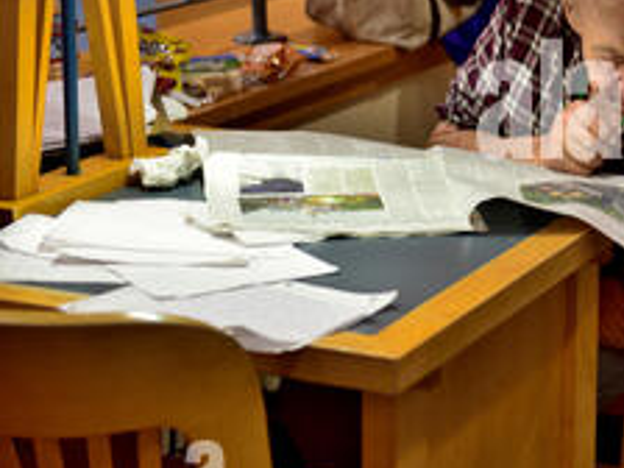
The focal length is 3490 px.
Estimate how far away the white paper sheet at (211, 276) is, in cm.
460.2
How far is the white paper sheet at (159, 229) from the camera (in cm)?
471.2
